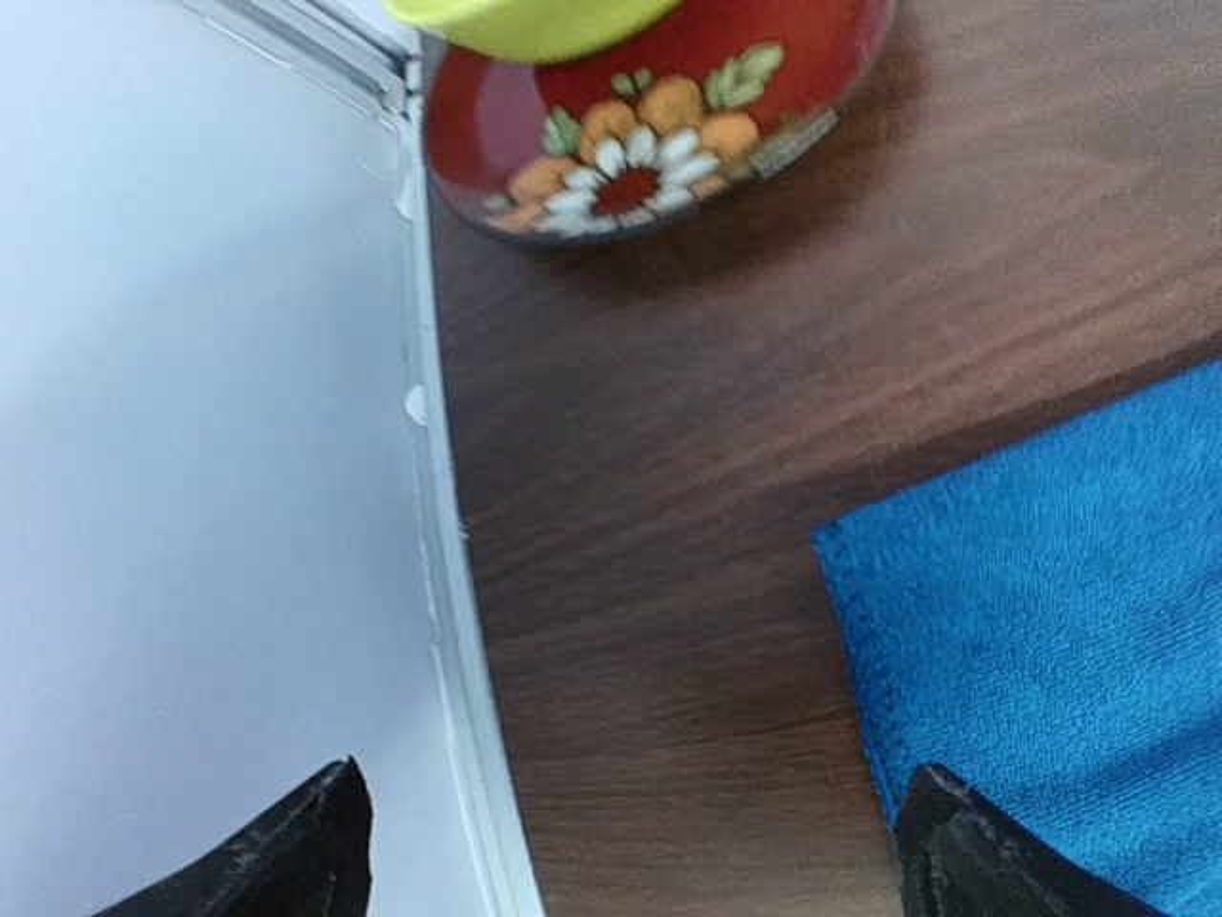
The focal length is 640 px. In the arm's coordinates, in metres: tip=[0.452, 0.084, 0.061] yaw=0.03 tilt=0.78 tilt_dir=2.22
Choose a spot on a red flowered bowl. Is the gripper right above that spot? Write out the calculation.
Red flowered bowl: pixel (596, 148)
Going straight down, the gripper lands at: (739, 751)
Gap right in the picture ≈ -0.031 m
Gap up in the picture ≈ 0.155 m
Picture right, in the arm's axes = (cos(yaw), sin(yaw)) = (cos(0.03), sin(0.03)) = (1.000, 0.030)
Picture up, in the arm's axes = (-sin(yaw), cos(yaw)) = (-0.030, 1.000)
Move = gap right * picture right + gap up * picture up = -0.031 * (1.000, 0.030) + 0.155 * (-0.030, 1.000) = (-0.036, 0.154) m
Target = tip + move = (0.452, 0.084) + (-0.036, 0.154) = (0.416, 0.238) m
Length of the move = sqrt((-0.036)^2 + 0.154^2) = 0.158 m
Lined up (within 0.02 m)? 0.158 >= 0.02, so no
